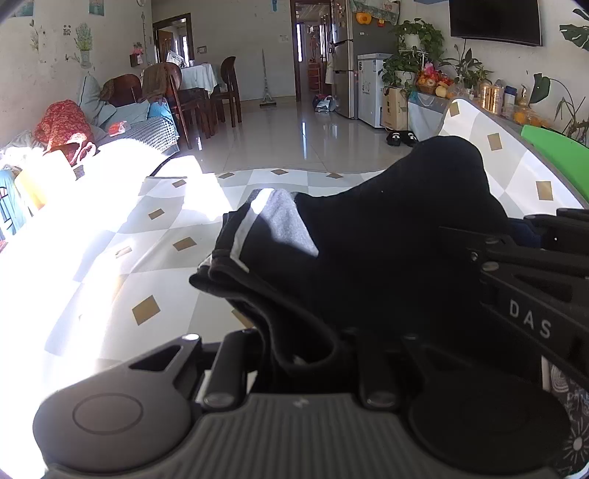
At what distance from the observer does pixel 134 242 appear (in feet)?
1.883

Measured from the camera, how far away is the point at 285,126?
269.5 cm

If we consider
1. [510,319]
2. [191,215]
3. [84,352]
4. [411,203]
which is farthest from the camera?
[191,215]

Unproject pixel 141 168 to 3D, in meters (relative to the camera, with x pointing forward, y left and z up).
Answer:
(1.413, 0.972, 0.521)

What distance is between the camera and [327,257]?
0.561ft

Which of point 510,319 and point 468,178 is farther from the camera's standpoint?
point 468,178

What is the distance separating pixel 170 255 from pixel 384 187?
44.7cm

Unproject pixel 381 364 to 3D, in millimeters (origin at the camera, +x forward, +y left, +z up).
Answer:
(76, -24, -34)

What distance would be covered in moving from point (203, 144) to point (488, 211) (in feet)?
8.427

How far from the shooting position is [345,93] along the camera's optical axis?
273.4cm

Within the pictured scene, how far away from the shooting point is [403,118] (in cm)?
192.5

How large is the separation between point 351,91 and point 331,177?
2.358m

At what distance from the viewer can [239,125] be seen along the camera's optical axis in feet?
9.420

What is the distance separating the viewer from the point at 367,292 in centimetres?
15.9

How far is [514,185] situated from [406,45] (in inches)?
78.33

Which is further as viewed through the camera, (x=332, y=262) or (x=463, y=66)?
(x=463, y=66)

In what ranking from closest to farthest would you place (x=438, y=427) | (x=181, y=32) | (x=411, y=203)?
(x=438, y=427) → (x=411, y=203) → (x=181, y=32)

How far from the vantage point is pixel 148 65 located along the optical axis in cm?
247.8

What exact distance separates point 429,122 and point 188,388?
2.113 m

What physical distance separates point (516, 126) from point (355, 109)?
6.768 feet

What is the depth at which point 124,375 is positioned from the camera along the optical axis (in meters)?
0.060

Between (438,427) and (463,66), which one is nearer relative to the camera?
(438,427)

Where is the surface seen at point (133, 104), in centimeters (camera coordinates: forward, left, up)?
(163.0, 133.0, 118.3)
